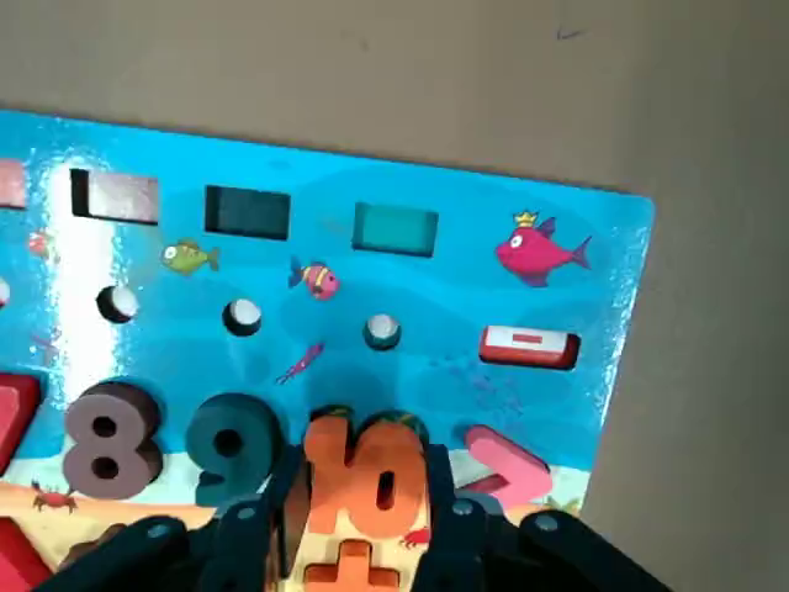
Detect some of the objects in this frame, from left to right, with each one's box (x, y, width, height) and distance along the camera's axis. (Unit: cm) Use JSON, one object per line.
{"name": "red puzzle piece", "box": [0, 374, 41, 102], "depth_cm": 15.1}
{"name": "blue puzzle board", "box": [0, 111, 653, 360], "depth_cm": 15.4}
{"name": "pink puzzle piece", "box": [0, 158, 26, 50], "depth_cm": 14.1}
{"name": "brown number eight", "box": [63, 382, 100, 118], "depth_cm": 15.8}
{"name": "dark green number nine", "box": [186, 393, 95, 114], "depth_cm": 16.2}
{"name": "pink puzzle piece", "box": [462, 426, 90, 85], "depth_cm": 16.7}
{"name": "red rectangular block", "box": [480, 326, 99, 44], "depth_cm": 16.4}

